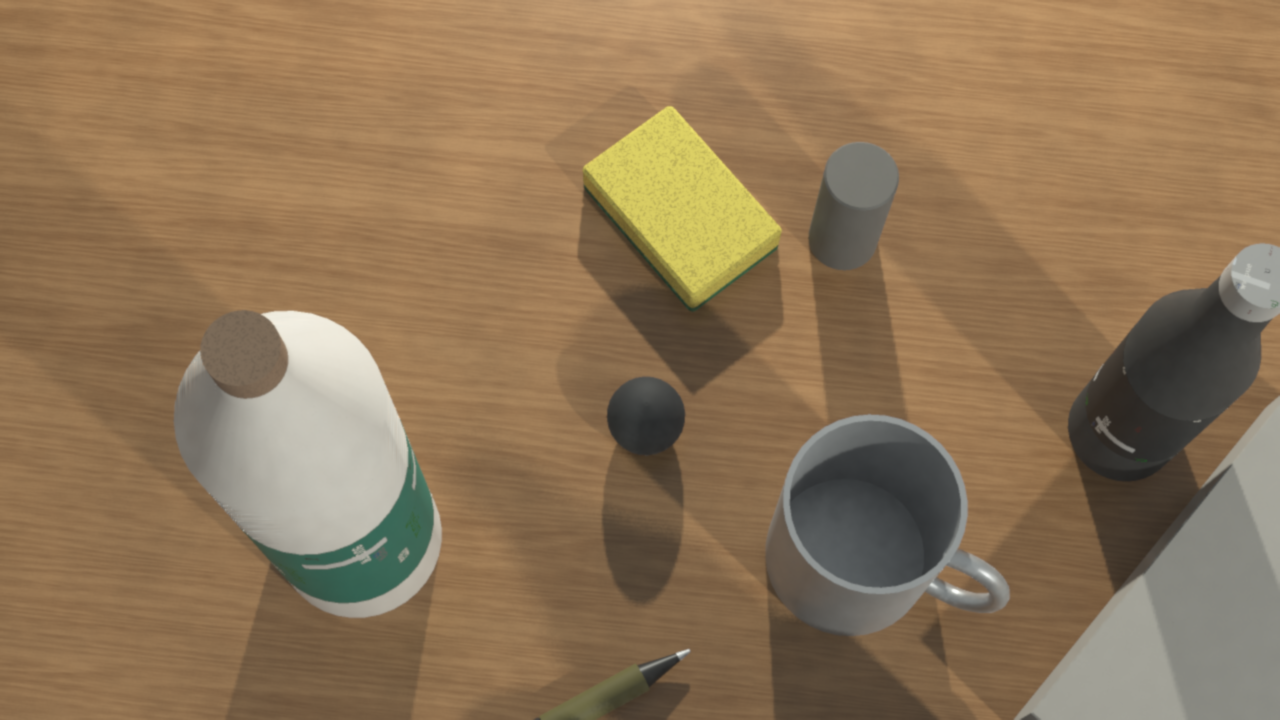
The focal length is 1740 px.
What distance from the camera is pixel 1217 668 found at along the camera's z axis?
2.857 ft

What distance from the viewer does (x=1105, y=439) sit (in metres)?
0.917

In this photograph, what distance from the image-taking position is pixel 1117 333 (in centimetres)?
98.6

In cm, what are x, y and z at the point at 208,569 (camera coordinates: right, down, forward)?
(-23.2, 11.3, 93.8)

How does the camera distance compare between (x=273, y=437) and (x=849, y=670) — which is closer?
(x=273, y=437)

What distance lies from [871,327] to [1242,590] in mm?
243

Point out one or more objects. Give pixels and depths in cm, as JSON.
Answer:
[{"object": "cylinder", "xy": [852, 205], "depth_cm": 91.6}, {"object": "ball", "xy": [646, 415], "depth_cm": 92.4}]

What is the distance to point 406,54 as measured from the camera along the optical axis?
40.94 inches

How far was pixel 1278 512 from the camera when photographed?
89.7 centimetres

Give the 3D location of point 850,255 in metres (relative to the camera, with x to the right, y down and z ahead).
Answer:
(0.118, -0.058, 0.975)

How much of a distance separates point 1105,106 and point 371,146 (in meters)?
0.434

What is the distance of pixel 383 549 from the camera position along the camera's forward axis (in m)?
0.825

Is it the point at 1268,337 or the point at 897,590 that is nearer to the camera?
the point at 897,590

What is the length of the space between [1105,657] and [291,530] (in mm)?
411

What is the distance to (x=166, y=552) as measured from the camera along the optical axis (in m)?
0.941

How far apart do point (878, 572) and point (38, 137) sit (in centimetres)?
54.6

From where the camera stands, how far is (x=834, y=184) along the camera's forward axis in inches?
36.20

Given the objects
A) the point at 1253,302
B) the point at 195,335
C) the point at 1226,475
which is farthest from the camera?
the point at 195,335
